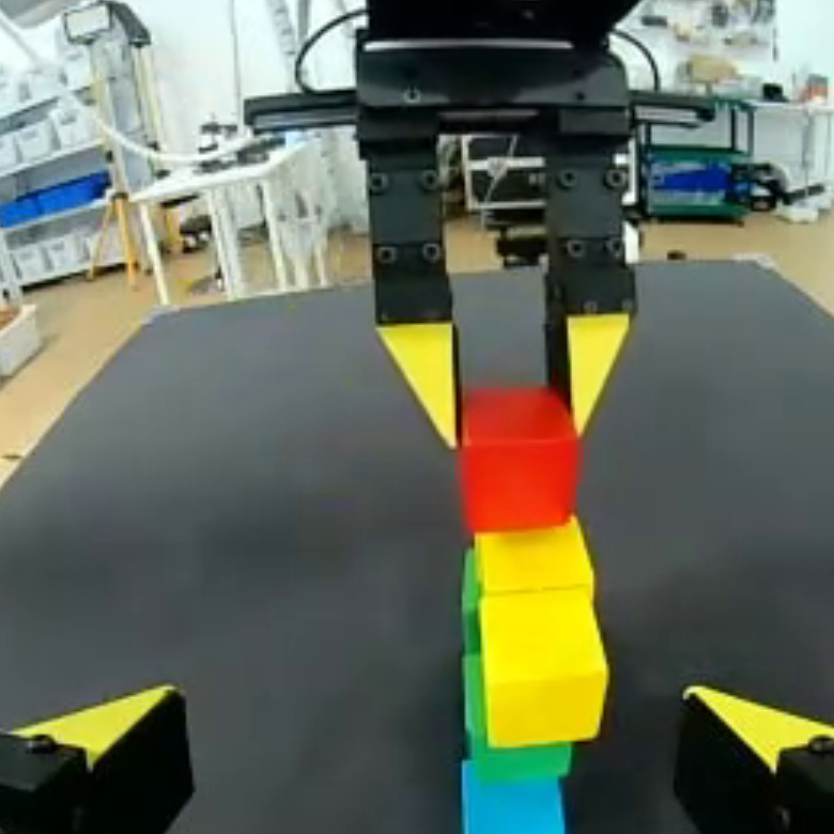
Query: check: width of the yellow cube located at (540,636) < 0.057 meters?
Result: Yes
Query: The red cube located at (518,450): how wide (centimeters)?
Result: The red cube located at (518,450): about 3.2 centimeters.
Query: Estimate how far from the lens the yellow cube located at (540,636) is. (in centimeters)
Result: About 16.6 centimeters from the camera.
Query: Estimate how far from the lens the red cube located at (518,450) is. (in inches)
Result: 7.1 inches or so.
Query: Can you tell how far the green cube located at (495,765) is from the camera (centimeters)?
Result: The camera is 18.6 centimeters from the green cube located at (495,765).
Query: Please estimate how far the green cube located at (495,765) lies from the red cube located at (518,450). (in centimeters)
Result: Around 9.3 centimeters.
